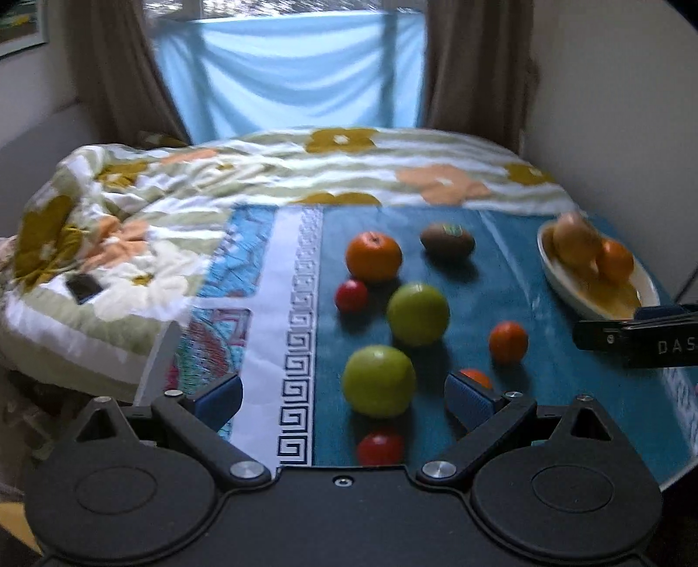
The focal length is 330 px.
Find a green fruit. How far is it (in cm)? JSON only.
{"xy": [379, 378], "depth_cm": 21.4}
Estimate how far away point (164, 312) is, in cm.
55.6
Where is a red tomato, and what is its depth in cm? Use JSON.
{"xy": [381, 447], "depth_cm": 20.1}
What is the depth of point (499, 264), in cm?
36.4
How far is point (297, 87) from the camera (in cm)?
133.9
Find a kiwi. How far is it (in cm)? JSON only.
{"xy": [444, 240], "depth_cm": 34.8}
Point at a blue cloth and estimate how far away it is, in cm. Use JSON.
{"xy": [236, 77], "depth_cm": 125.8}
